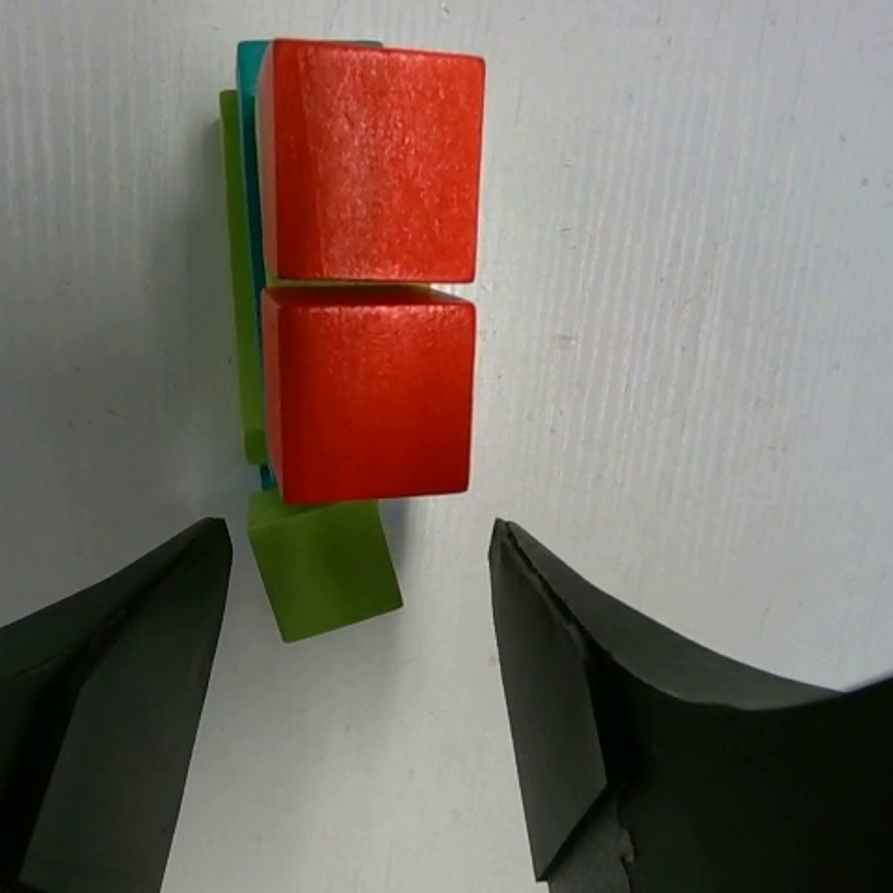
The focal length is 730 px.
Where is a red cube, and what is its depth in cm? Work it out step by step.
Location: (371, 131)
Edges: (362, 279), (373, 47)
Size in pixels = √((373 − 362)² + (279 − 47)²) = 232 px
Real size ≈ 2.4 cm
Distance from the camera = focal length × real size ÷ size in pixels = 730 × 2.4 ÷ 232 = 7.6 cm
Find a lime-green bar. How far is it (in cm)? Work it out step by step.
Location: (250, 454)
Edges: (228, 92), (256, 463)
Size in pixels = √((256 − 228)² + (463 − 92)²) = 372 px
Real size ≈ 7.2 cm
Distance from the camera = focal length × real size ÷ size in pixels = 730 × 7.2 ÷ 372 = 14.1 cm
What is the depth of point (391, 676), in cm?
20.2
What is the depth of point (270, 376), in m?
0.101
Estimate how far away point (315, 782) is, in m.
0.205
